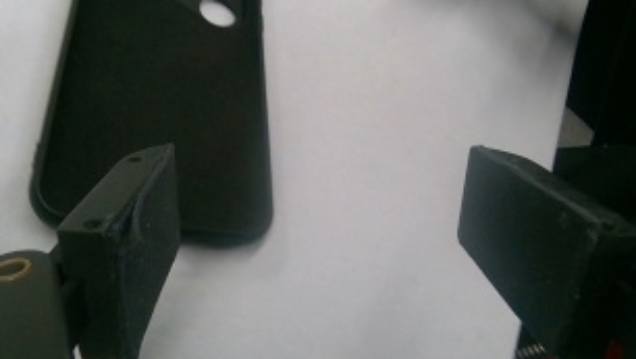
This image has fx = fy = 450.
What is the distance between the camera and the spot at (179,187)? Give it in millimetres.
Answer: 157 millimetres, roughly.
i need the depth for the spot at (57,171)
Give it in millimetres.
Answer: I'd say 139 millimetres.
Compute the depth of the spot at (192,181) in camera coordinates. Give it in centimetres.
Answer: Maybe 15.9 centimetres.
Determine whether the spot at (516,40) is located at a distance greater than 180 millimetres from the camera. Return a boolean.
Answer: true
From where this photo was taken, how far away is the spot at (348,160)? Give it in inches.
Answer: The depth is 8.0 inches.
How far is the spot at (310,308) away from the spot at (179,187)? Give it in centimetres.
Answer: roughly 6.3 centimetres
